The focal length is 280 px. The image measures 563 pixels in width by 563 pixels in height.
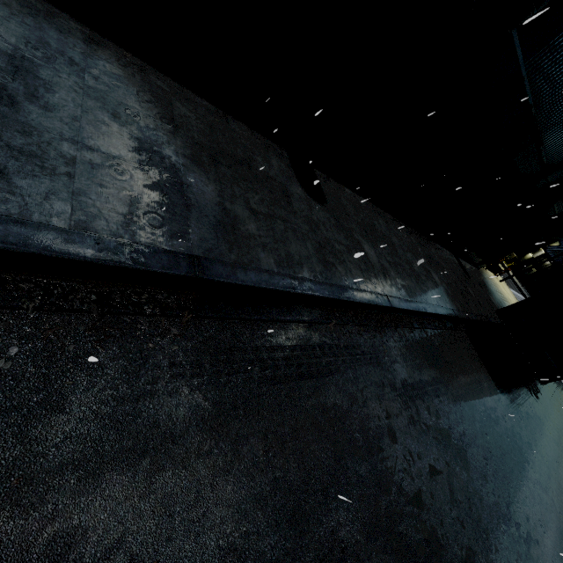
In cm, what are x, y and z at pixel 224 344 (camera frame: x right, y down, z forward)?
(-70, 78, 348)

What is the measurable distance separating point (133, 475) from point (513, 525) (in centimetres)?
787

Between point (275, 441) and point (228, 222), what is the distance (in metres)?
3.04

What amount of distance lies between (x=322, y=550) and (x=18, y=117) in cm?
553

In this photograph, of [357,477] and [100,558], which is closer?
[100,558]

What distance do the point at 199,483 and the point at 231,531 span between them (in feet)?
1.69

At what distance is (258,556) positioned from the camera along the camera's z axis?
2.58m

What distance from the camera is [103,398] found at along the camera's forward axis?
241 centimetres

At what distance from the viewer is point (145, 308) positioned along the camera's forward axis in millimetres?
2975

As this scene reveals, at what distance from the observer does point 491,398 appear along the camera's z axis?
897 cm

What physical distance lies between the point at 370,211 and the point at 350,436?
24.8ft

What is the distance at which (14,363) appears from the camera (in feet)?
7.07

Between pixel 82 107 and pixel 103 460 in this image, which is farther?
pixel 82 107

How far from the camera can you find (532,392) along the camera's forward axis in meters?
13.3

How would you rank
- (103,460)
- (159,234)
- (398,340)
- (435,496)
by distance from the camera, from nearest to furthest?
(103,460), (159,234), (435,496), (398,340)

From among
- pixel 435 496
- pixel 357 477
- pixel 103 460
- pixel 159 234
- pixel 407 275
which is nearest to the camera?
pixel 103 460

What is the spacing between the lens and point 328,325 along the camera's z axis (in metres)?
5.14

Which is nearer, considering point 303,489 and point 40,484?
point 40,484

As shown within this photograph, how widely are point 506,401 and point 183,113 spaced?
13.0 m

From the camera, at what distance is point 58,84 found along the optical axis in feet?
11.4

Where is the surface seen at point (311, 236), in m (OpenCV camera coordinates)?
(0.63, -0.95, 5.88)

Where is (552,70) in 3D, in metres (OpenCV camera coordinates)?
(7.38, -5.73, 7.65)

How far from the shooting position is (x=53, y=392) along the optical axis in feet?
7.28
